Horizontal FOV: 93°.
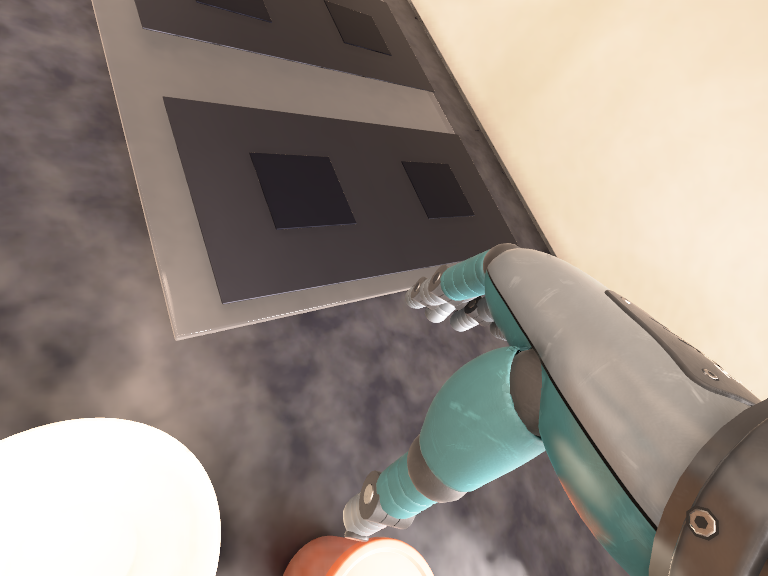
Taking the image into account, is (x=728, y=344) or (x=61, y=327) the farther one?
(x=728, y=344)

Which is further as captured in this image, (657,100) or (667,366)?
(657,100)

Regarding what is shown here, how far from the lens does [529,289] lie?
10.6cm

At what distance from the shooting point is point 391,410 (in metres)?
0.373

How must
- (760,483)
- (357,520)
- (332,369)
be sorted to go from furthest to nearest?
(332,369) > (357,520) > (760,483)

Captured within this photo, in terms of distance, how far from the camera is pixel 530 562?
0.377m

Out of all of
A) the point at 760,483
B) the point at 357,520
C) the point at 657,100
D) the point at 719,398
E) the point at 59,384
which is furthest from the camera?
the point at 657,100

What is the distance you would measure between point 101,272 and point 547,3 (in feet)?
2.398

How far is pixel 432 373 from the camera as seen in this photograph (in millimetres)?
418

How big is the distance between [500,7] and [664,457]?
2.672ft

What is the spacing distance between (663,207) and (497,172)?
0.903 feet

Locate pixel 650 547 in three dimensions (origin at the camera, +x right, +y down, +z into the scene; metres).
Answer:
(0.044, 0.043, 0.060)

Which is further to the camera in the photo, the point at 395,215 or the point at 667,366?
the point at 395,215

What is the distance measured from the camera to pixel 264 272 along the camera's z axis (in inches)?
13.83

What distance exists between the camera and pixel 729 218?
464mm

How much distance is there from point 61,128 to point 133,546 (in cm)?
35.0

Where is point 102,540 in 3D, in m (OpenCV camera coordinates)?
(-0.176, 0.158, 0.228)

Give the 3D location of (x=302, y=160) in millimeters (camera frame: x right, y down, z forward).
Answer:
(-97, -152, 436)

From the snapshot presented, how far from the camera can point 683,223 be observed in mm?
501

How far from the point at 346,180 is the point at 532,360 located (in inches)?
16.06

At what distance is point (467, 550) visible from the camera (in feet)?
1.145

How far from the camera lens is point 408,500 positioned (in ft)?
0.404

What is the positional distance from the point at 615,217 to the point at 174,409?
62.6 cm
